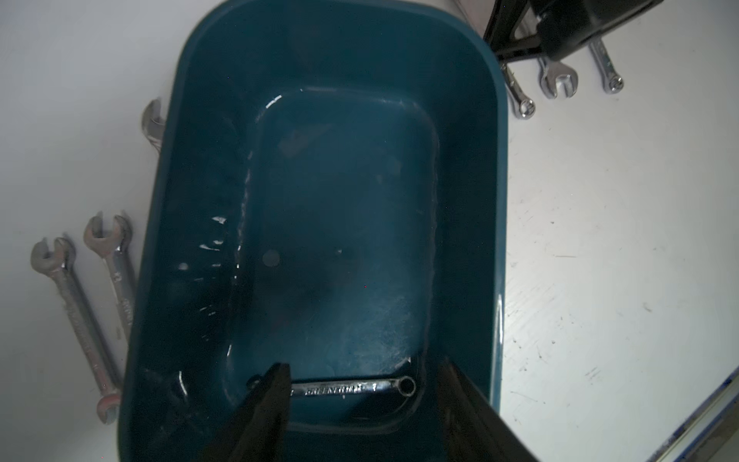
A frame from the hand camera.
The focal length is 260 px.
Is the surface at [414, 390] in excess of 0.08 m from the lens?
yes
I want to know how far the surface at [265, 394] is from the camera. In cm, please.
It's roughly 7.6 cm from the lens.
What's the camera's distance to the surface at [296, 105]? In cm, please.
I'd estimate 19.1 cm.
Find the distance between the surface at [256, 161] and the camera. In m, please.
About 0.186 m.
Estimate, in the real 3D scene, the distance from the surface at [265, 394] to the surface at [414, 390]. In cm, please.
Straight line: 12.8 cm.
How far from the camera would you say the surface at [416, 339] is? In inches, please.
I'd estimate 7.1 in.
